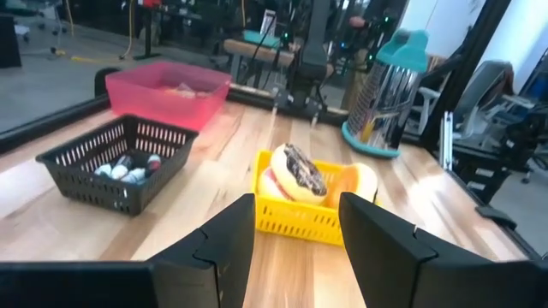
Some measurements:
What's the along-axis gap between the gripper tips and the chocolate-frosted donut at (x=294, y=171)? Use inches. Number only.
7
